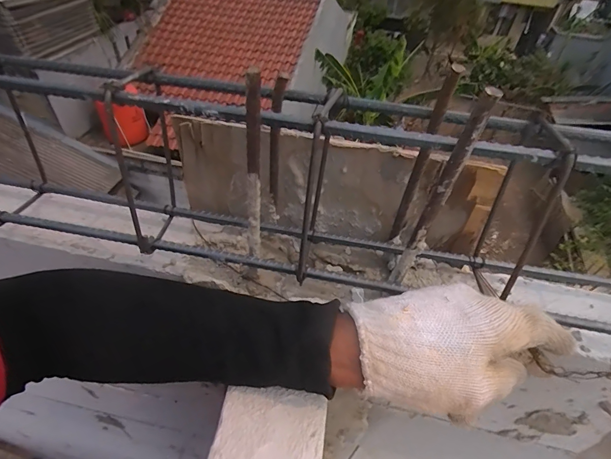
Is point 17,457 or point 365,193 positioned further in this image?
point 17,457

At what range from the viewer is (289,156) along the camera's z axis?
33.3 cm

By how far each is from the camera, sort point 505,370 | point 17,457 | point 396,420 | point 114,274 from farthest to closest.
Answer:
1. point 17,457
2. point 396,420
3. point 114,274
4. point 505,370

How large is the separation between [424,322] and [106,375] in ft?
0.782

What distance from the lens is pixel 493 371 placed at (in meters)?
0.233

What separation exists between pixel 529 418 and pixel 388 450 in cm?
27.6

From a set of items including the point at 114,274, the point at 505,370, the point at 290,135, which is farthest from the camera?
the point at 290,135

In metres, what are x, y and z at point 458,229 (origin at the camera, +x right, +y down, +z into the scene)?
(0.147, 0.000, 0.345)

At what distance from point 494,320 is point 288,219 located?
221mm

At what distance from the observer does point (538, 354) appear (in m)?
0.267

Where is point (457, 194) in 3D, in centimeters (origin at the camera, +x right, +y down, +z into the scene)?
(13.6, -3.2, 31.9)

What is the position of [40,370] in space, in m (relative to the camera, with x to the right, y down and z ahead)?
(-0.202, 0.107, 0.265)

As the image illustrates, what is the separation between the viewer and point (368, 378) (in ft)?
0.692

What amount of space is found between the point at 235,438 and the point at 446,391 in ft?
0.460

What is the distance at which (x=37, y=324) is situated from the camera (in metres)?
0.263

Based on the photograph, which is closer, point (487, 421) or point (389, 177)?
point (389, 177)

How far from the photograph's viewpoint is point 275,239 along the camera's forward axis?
37.7cm

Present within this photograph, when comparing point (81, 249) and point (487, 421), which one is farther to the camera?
point (487, 421)

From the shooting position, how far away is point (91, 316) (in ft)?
0.880

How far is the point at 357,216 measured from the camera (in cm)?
36.4

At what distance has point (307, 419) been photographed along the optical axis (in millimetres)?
249

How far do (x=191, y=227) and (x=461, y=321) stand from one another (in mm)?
274

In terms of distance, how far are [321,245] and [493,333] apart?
0.196 meters
